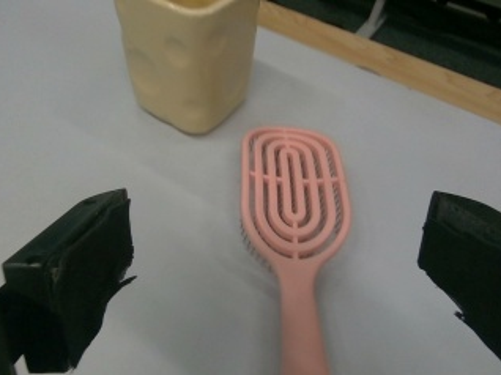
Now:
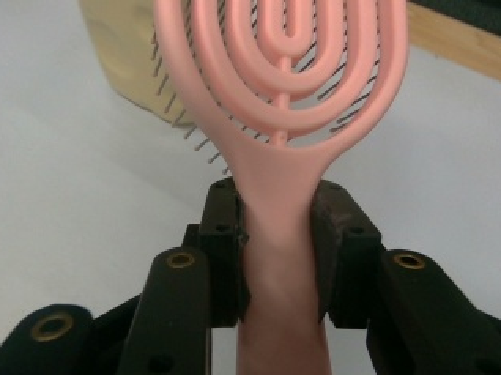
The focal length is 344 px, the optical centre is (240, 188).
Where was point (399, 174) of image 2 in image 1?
[375, 178]
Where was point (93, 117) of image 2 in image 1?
[122, 127]
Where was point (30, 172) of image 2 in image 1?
[70, 167]
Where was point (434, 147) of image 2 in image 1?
[405, 158]
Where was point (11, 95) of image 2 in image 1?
[57, 109]
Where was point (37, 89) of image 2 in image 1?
[77, 104]
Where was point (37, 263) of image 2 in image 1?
hidden
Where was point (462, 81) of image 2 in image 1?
[430, 108]
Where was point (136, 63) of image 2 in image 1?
[162, 82]
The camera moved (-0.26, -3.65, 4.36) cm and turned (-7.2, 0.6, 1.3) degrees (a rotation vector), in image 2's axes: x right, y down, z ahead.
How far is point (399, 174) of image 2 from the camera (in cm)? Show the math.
Same point in image 1: (375, 178)
Lens distortion: small
With the camera's turn undone = (375, 178) rotated by (7.2, -0.6, -1.3) degrees = (372, 131)
Parallax in y = 131 - 174 = -43 px
Pixels from centre = 131 - 188 = -57 px
Depth = (focal length * move down - pixels from centre * move ahead) / parallax = (344 * (-3.65) - (-57) * 4.36) / (-43) = (-1255.6 - (-248.52)) / (-43) = -1007.08 / (-43) = 23.4 cm
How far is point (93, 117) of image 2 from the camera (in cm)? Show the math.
Same point in image 1: (122, 127)
Lens distortion: small
With the camera's turn undone = (122, 127) rotated by (7.2, -0.6, -1.3) degrees = (112, 84)
Parallax in y = 84 - 117 = -33 px
Pixels from centre = 84 - 188 = -104 px
Depth = (focal length * move down - pixels from centre * move ahead) / parallax = (344 * (-3.65) - (-104) * 4.36) / (-33) = (-1255.6 - (-453.44)) / (-33) = -802.16 / (-33) = 24.3 cm
